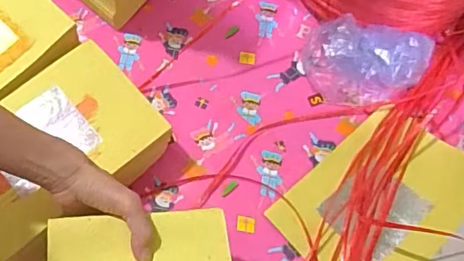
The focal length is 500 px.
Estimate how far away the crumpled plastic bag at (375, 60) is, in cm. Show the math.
Edges: (299, 58), (432, 58)
True span ≈ 17.1 cm
Span in the image = 432 - 299 = 133 px
Depth = focal length · true span / span in the image = 500 · 17.1 / 133 = 64.3 cm
